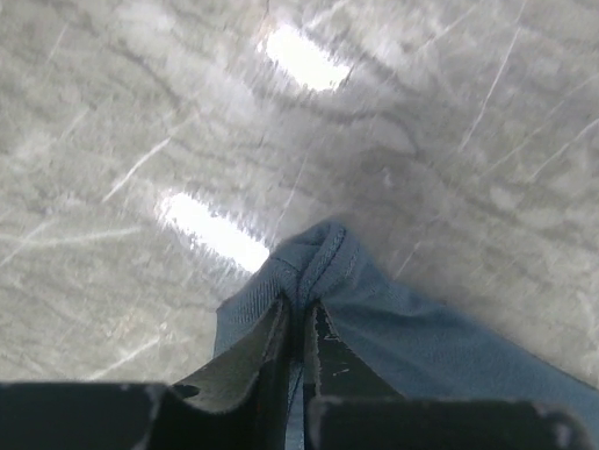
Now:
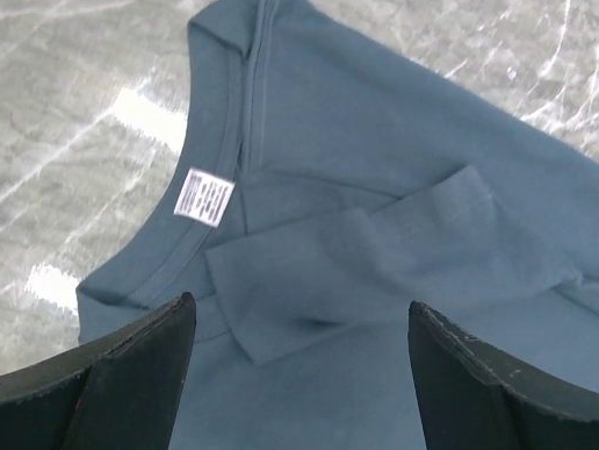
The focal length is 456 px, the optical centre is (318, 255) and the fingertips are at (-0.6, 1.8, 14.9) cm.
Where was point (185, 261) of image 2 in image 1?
out of view
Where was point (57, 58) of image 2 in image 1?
[35, 301]
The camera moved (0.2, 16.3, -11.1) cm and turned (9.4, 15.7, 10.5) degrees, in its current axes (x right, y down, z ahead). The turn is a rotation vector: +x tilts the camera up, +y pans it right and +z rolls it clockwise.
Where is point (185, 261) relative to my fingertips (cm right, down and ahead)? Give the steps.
Match in image 1: out of view, so can't triangulate
Estimated depth ≈ 25.9 cm
Right of the camera = (x - centre x) × depth / focal length = (185 - 318) × 25.9 / 456 = -7.6 cm
Down from the camera = (y - centre y) × depth / focal length = (261 - 255) × 25.9 / 456 = 0.3 cm
From the fingertips = (right, down, depth) - fingertips = (-7.6, 0.3, 25.9) - (-0.6, 1.8, 14.9) = (-7.0, -1.5, 11.0) cm
Would closing now pinch that exact spot? no
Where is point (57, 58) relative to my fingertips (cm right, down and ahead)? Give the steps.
Match in image 1: (35, 301)
Lens distortion: small
With the camera's turn undone = (35, 301) rotated by (-9.4, -15.7, -10.5) degrees = (-174, 483)
Shift in y = 483 - 58 = 425 px
Pixels from centre = 483 - 255 = 228 px
Depth = (focal length × move down - pixels from centre × move ahead) / shift = (456 × 16.3 - 228 × (-11.1)) / 425 = (7432.8 - (-2530.8)) / 425 = 9963.6 / 425 = 23.4 cm
Right of the camera ≈ -13.6 cm
Down from the camera ≈ -10.2 cm
From the fingertips = (right, down, depth) - fingertips = (-13.6, -10.2, 23.4) - (-0.6, 1.8, 14.9) = (-13.0, -12.0, 8.5) cm
Would closing now pinch that exact spot? no
